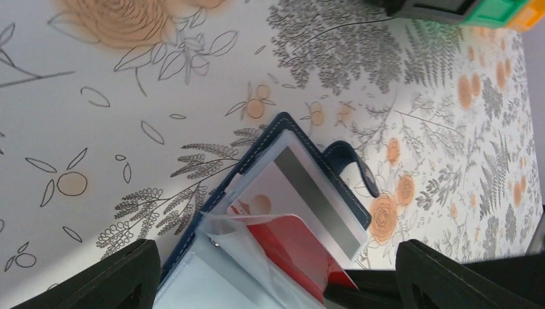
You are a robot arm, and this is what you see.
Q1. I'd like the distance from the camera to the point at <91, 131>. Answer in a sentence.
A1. The point at <91, 131> sits 107 millimeters from the camera.

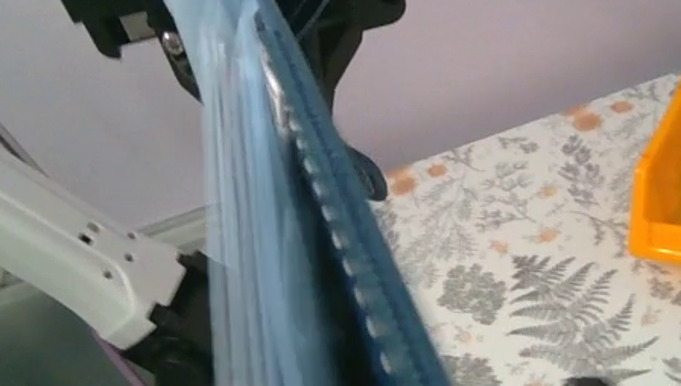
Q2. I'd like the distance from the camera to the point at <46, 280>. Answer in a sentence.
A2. The point at <46, 280> sits 431 millimeters from the camera.

